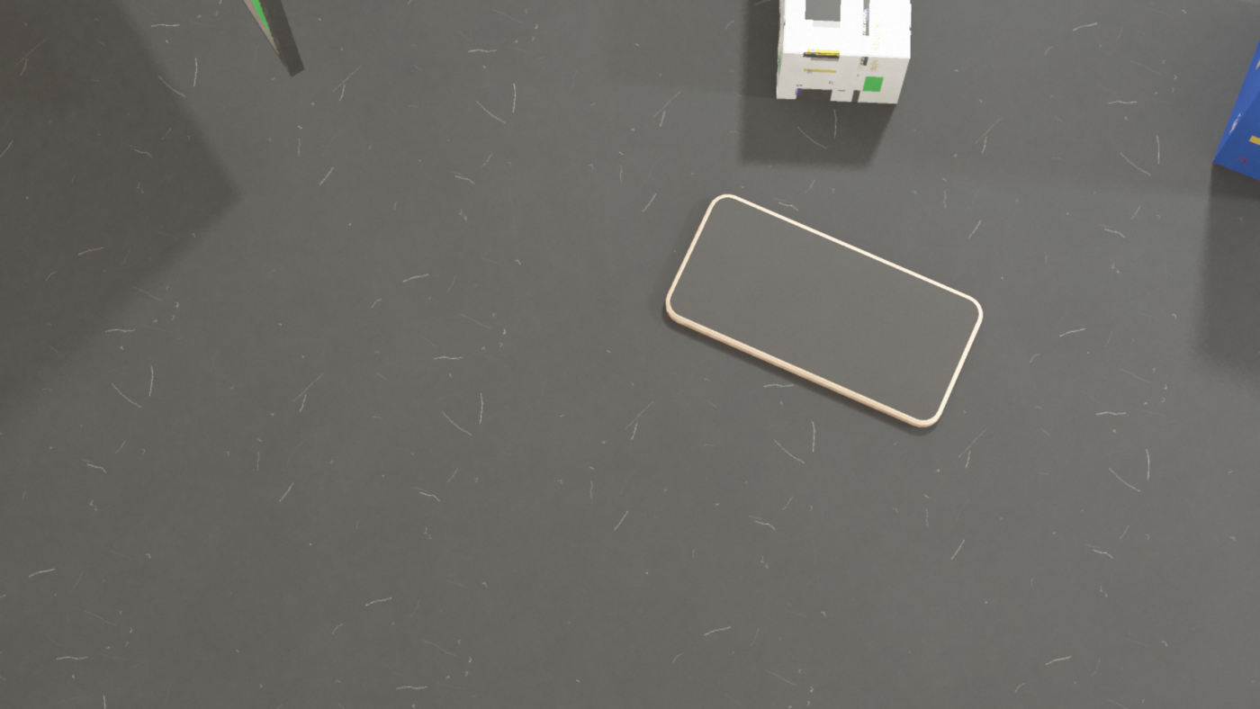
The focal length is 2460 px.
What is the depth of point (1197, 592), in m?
1.29
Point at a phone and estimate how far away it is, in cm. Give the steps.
Location: (824, 310)
Endpoints: (688, 251), (960, 369)
Size in pixels = √((960 − 688)² + (369 − 251)²) = 296 px
Actual size ≈ 15.9 cm
Depth = focal length × actual size / size in pixels = 2460 × 15.9 / 296 = 132.1 cm
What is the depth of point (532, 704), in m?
1.27
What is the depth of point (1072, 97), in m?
1.36
